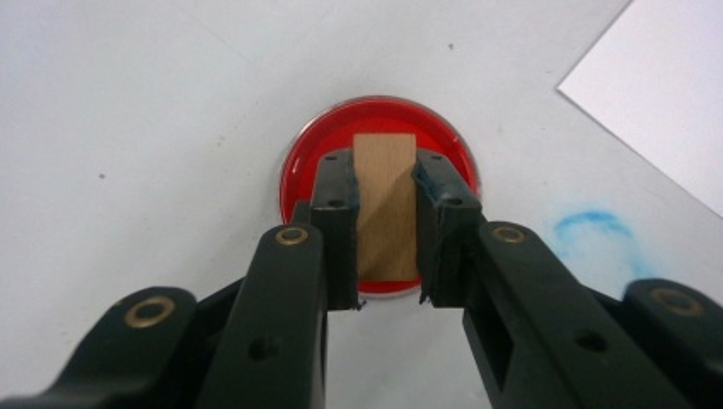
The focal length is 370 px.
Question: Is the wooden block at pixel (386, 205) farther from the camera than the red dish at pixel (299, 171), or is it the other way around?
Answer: The red dish

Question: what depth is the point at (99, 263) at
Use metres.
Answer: 0.159 m

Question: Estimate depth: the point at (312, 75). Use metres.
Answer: 0.164 m

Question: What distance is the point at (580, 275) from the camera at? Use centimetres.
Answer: 14.9 cm

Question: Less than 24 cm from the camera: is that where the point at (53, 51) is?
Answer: Yes

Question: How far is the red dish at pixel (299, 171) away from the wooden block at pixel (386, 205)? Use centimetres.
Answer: 5.6 cm

